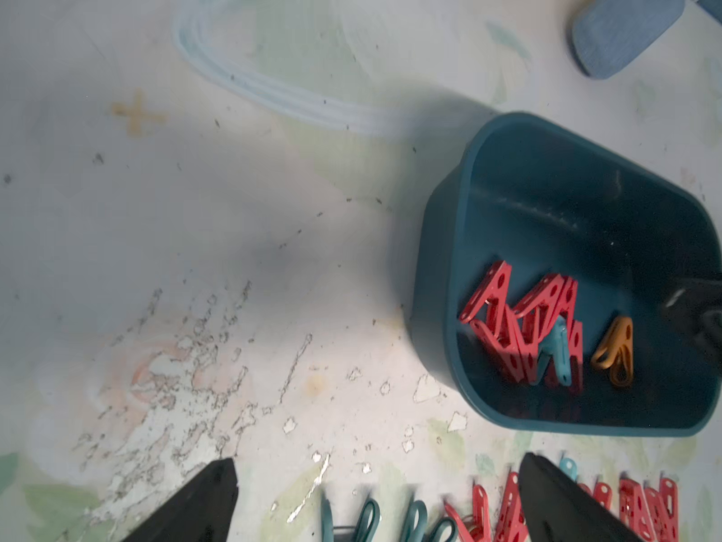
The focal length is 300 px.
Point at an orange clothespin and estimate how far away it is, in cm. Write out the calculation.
Location: (613, 356)
Endpoints: (595, 351), (632, 351)
Size in pixels = 632 - 595 = 37 px
Actual size ≈ 3.3 cm
Distance = focal length · actual size / size in pixels = 300 · 3.3 / 37 = 26.8 cm
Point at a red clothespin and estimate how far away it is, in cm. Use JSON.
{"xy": [634, 506], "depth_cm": 27.1}
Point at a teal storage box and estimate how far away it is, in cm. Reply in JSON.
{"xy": [541, 202], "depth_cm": 24.8}
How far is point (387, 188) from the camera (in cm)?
21.2
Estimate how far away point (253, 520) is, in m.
0.17
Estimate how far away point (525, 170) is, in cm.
21.5
